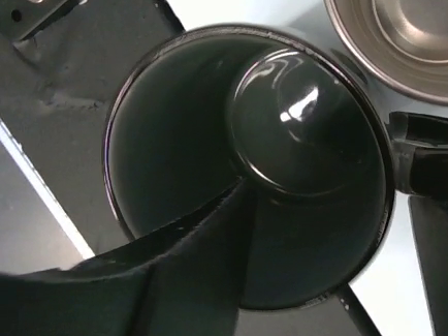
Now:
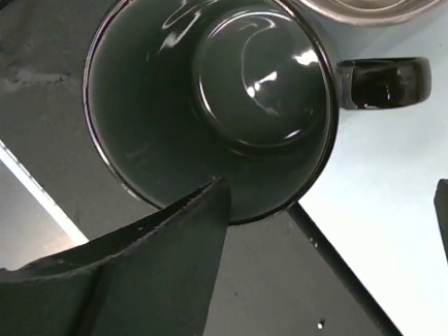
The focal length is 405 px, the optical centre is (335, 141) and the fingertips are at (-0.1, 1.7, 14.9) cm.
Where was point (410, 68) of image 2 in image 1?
out of view
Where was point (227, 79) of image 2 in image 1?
[262, 117]
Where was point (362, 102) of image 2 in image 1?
[422, 188]
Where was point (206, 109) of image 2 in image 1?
[242, 153]
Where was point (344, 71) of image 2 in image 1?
[402, 150]
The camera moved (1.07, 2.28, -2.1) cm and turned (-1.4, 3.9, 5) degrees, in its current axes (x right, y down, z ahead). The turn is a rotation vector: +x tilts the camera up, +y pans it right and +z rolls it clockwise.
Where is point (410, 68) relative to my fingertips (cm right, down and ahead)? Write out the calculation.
Same point in image 1: out of view, so can't triangulate
Estimated depth ≈ 14.3 cm
Right of the camera = (x − centre x) × depth ÷ focal length = (410 − 335) × 14.3 ÷ 405 = 2.6 cm
Down from the camera = (y − centre y) × depth ÷ focal length = (68 − 141) × 14.3 ÷ 405 = -2.6 cm
From the fingertips = (right, down, depth) − fingertips = (2.6, -2.6, 14.3) − (-0.1, 1.7, 14.9) = (2.7, -4.3, -0.6) cm
Would closing now pinch that exact spot? no
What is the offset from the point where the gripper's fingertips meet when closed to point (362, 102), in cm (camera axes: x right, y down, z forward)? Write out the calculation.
Same point in image 1: (422, 188)
Lens distortion: small
Corrected for the turn = (422, 188) rotated by (1.4, -3.9, -5) degrees = (397, 171)
Disparity in y = 171 − 102 = 69 px
Pixels from centre = 171 − 141 = 30 px
Depth = (focal length × move down − pixels from centre × move ahead) ÷ disparity = (405 × 2.28 − 30 × (-2.1)) ÷ 69 = (923.4 − (-63)) ÷ 69 = 986.4 ÷ 69 = 14.3 cm
Right of the camera = (x − centre x) × depth ÷ focal length = (362 − 335) × 14.3 ÷ 405 = 1.0 cm
Down from the camera = (y − centre y) × depth ÷ focal length = (102 − 141) × 14.3 ÷ 405 = -1.4 cm
From the fingertips = (right, down, depth) − fingertips = (1.0, -1.4, 14.3) − (-0.1, 1.7, 14.9) = (1.1, -3.1, -0.6) cm
Would closing now pinch that exact spot? no
